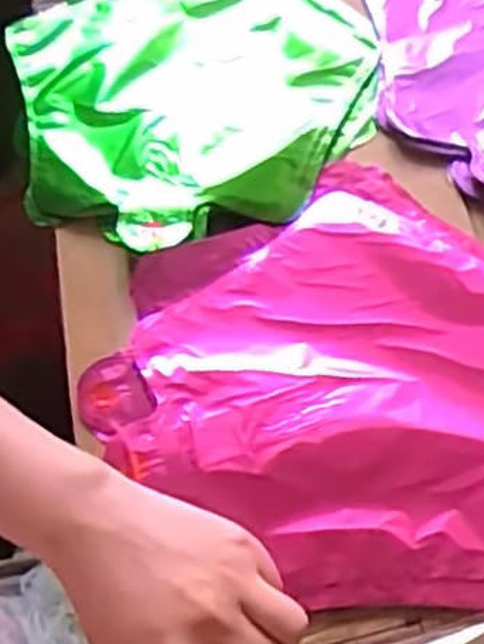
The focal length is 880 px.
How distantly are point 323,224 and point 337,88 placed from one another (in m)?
0.111

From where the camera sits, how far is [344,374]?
19.11 inches

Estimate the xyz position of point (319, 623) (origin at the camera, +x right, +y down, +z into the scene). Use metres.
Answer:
(0.038, 0.146, 0.433)

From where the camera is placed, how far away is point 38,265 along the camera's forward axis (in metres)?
1.104

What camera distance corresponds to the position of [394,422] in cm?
46.7

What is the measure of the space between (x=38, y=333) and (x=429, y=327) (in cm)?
55.6

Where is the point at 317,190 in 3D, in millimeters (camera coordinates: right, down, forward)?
(49, -84, 553)

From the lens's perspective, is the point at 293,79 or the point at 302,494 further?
the point at 293,79

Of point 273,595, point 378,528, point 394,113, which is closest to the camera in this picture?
point 273,595

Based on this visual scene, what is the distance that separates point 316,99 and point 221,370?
208 millimetres

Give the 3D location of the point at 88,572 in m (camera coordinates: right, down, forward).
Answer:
(-0.065, 0.108, 0.397)

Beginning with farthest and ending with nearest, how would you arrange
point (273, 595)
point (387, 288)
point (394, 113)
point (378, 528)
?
point (394, 113)
point (387, 288)
point (378, 528)
point (273, 595)

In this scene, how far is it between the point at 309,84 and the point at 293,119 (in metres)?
0.035

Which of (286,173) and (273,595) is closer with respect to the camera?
(273,595)

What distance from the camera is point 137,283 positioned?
513mm

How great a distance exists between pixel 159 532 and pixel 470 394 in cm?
18.4

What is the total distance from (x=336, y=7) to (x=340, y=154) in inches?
5.33

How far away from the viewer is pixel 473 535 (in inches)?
17.25

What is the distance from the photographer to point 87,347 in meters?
0.503

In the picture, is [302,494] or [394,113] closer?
[302,494]

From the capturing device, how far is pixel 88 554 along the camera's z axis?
39.9cm

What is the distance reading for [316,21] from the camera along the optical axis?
0.623m

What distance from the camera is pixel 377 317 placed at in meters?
0.503
